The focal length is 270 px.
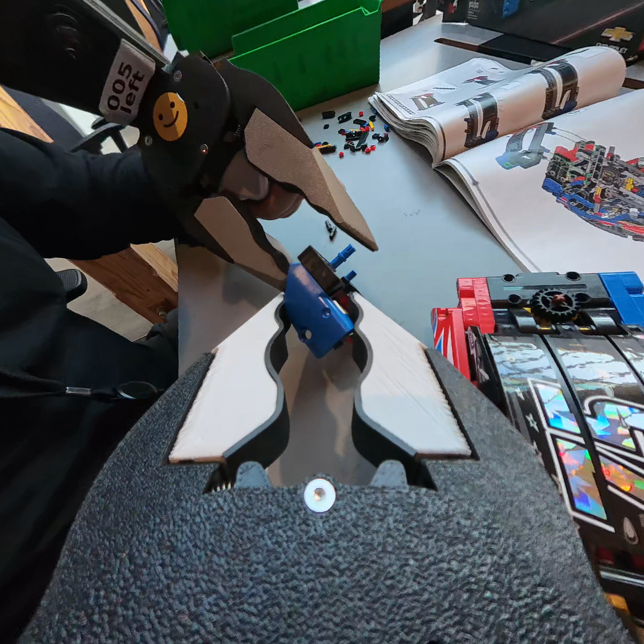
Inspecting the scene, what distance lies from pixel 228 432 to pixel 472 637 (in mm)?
55

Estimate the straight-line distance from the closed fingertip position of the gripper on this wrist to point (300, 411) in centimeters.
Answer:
9.6

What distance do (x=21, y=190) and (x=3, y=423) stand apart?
0.234 meters

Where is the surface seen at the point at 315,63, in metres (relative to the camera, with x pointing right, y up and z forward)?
(-0.011, 0.452, 0.472)

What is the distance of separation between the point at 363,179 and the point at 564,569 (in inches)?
14.96

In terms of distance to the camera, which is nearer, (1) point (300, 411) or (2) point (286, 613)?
(2) point (286, 613)

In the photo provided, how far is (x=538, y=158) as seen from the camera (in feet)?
0.845

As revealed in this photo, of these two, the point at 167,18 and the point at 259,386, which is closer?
the point at 259,386

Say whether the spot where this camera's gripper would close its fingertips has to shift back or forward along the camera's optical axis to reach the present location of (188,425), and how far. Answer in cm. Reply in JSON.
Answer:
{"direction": "back", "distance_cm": 8.4}

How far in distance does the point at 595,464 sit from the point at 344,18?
62.9 cm

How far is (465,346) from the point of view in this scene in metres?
0.150

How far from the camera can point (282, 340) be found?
0.341ft

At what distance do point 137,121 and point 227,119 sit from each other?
6.1 cm

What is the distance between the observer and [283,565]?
43 mm

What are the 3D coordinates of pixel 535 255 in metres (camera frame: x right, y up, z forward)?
(0.177, 0.055, 0.224)

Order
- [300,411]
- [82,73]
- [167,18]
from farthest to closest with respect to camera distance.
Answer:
[167,18] > [300,411] > [82,73]

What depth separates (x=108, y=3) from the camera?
302.6 centimetres

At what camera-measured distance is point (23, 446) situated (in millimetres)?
191

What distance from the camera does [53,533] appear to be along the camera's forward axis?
188mm

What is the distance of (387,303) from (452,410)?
0.556ft

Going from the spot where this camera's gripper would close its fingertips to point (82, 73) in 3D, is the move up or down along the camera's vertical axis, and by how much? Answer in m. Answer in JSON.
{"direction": "up", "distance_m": 0.098}

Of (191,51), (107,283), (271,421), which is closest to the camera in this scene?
(271,421)

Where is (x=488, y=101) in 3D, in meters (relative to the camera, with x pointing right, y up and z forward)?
(0.177, 0.235, 0.288)

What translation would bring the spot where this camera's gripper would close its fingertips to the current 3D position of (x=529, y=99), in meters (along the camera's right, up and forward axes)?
(0.216, 0.217, 0.128)

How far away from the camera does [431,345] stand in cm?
20.5

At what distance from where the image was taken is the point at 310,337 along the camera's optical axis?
4.71 inches

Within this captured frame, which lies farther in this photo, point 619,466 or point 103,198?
point 103,198
